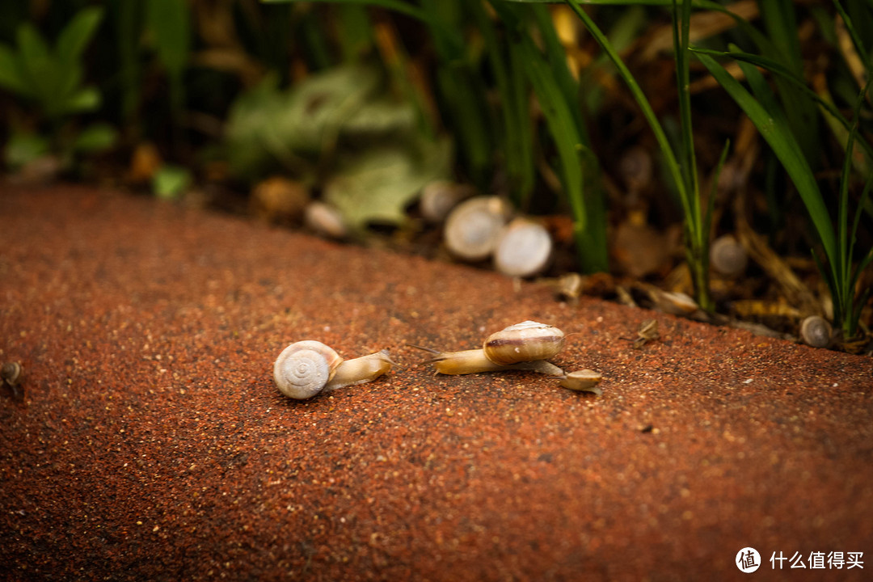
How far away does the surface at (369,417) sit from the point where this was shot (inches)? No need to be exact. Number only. 6
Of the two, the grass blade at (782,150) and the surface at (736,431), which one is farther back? grass blade at (782,150)
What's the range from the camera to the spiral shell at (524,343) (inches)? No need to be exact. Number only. 6
